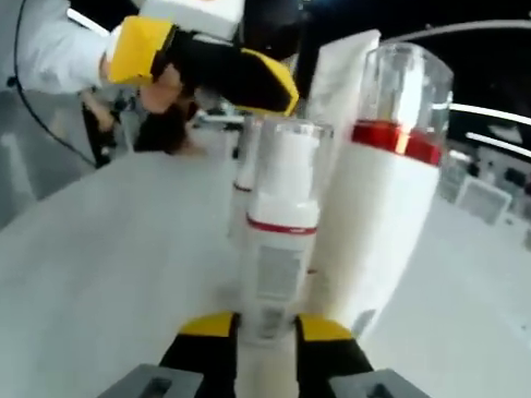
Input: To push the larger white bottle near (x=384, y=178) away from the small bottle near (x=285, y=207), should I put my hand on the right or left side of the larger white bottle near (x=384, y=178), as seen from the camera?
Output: Left.
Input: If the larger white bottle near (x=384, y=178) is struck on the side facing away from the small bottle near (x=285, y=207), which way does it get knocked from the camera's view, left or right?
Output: Left.
